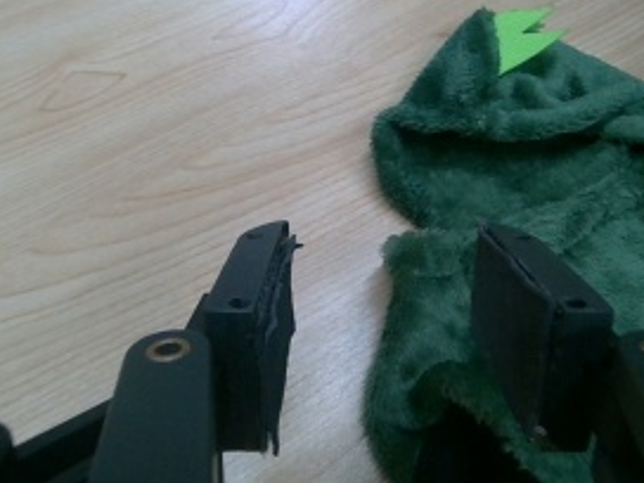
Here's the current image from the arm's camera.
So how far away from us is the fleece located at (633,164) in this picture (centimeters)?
16.0
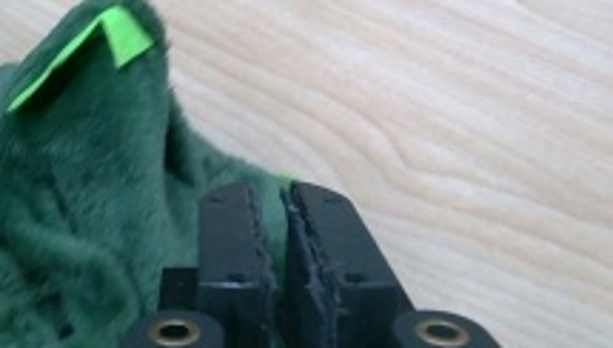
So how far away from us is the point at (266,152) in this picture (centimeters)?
24.3
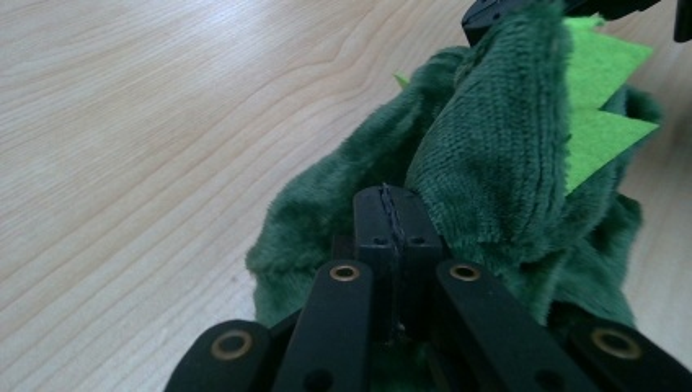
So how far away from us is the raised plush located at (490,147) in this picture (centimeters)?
9.0
